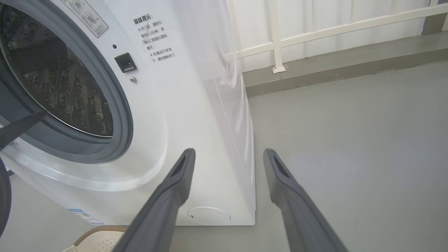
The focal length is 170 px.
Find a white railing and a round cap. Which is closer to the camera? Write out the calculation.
White railing: at (276, 42), depth ≈ 87.8 cm
Round cap: at (209, 215), depth ≈ 40.7 cm
Depths: 40.7 < 87.8
Closer: round cap
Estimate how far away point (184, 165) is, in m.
0.08
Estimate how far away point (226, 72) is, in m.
0.35
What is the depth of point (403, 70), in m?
0.80
